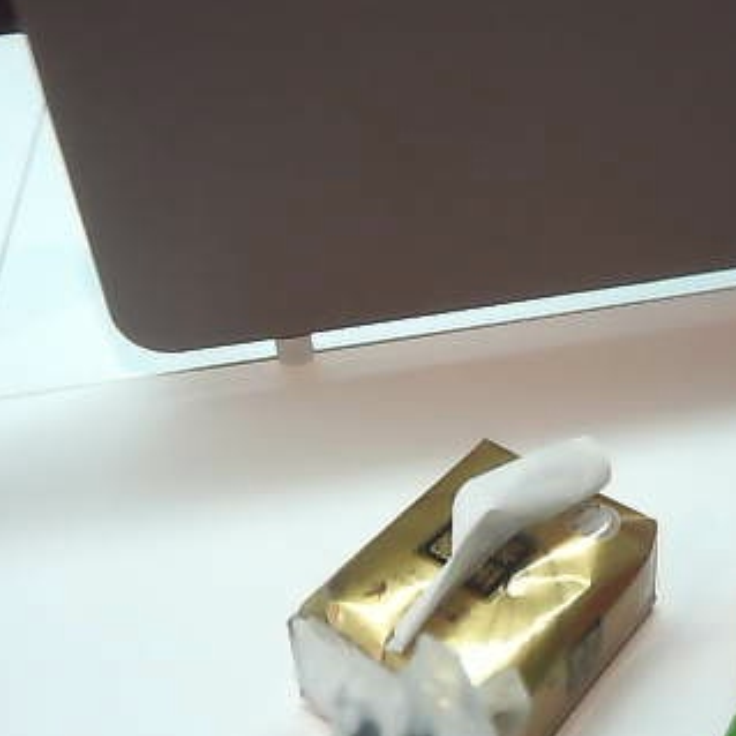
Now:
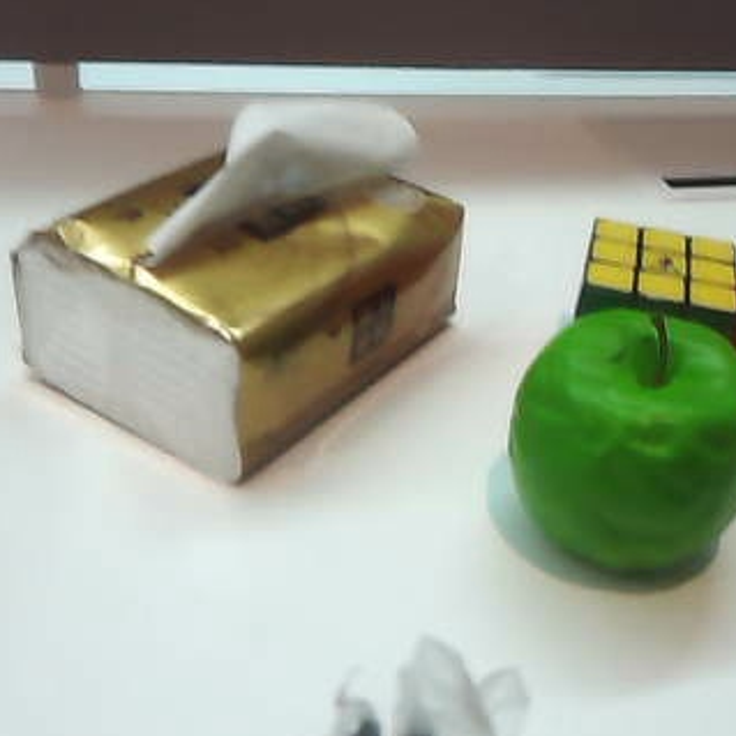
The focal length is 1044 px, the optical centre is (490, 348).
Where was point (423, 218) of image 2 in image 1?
[620, 542]
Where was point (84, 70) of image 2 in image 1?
[316, 337]
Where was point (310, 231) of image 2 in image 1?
[524, 580]
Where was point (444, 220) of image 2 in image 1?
[639, 539]
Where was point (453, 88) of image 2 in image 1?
[638, 296]
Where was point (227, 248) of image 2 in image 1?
[457, 614]
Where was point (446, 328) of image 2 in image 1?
[650, 615]
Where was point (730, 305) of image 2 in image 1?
out of view
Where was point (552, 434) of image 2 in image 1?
out of view
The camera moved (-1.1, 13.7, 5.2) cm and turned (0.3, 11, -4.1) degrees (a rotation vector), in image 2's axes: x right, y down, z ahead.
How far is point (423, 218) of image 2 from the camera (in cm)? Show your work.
Match in image 1: (620, 542)
Lens distortion: small
Without the rotation = (620, 542) rotated by (-0.3, -11, 4.1) degrees = (405, 548)
Disparity in y = 548 − 218 = 330 px
Pixels from centre = 548 − 348 = 200 px
Depth = (focal length × move down − pixels from centre × move ahead) ÷ disparity = (1044 × 13.7 − 200 × 5.2) ÷ 330 = (14302.8 − 1040) ÷ 330 = 13262.8 ÷ 330 = 40.2 cm
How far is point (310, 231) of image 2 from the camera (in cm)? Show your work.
Match in image 1: (524, 580)
Lens distortion: small
Without the rotation = (524, 580) rotated by (-0.3, -11, 4.1) degrees = (305, 584)
Disparity in y = 584 − 231 = 353 px
Pixels from centre = 584 − 348 = 236 px
Depth = (focal length × move down − pixels from centre × move ahead) ÷ disparity = (1044 × 13.7 − 236 × 5.2) ÷ 353 = (14302.8 − 1227.2) ÷ 353 = 13075.6 ÷ 353 = 37.0 cm
